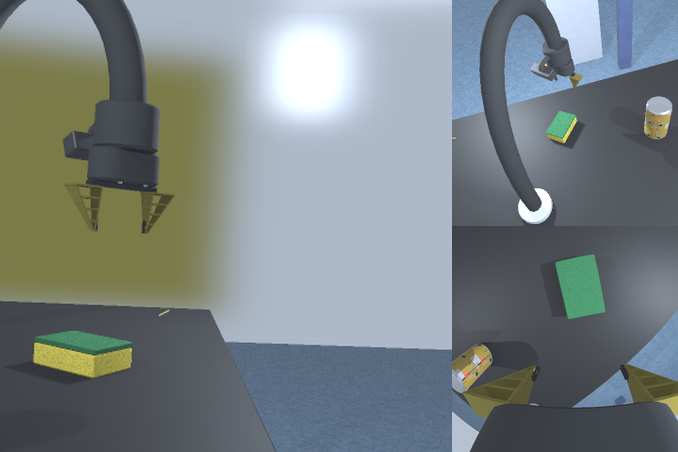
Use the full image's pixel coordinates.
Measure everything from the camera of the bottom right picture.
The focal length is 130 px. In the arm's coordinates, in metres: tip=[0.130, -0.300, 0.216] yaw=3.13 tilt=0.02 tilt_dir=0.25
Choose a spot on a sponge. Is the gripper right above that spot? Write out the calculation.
Sponge: pixel (580, 286)
Spot straight below the gripper: (580, 319)
Error right in the picture: about 0.001 m
Error up in the picture: about 0.060 m
Picture right, in the arm's axes = (cos(yaw), sin(yaw)) = (cos(3.13), sin(3.13)) = (-1.000, 0.012)
Picture up, in the arm's axes = (-sin(yaw), cos(yaw)) = (-0.012, -1.000)
Move = error right * picture right + error up * picture up = 0.001 * (-1.000, 0.012) + 0.060 * (-0.012, -1.000) = (-0.002, -0.060) m
Target = tip + move = (0.130, -0.300) + (-0.002, -0.060) = (0.128, -0.360) m
Length of the move = sqrt((-0.002)^2 + (-0.060)^2) = 0.060 m
Lined up (within 0.02 m)? 0.060 >= 0.02, so no
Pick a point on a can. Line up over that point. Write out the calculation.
Can: pixel (468, 367)
Spot straight below the gripper: (580, 319)
Error right in the picture: about -0.224 m
Error up in the picture: about -0.065 m
Picture right, in the arm's axes = (cos(yaw), sin(yaw)) = (cos(3.13), sin(3.13)) = (-1.000, 0.012)
Picture up, in the arm's axes = (-sin(yaw), cos(yaw)) = (-0.012, -1.000)
Move = error right * picture right + error up * picture up = -0.224 * (-1.000, 0.012) + (-0.065) * (-0.012, -1.000) = (0.225, 0.062) m
Target = tip + move = (0.130, -0.300) + (0.225, 0.062) = (0.355, -0.238) m
Length of the move = sqrt(0.225^2 + 0.062^2) = 0.233 m
Lined up before moving (within 0.02 m)? 0.233 >= 0.02, so no
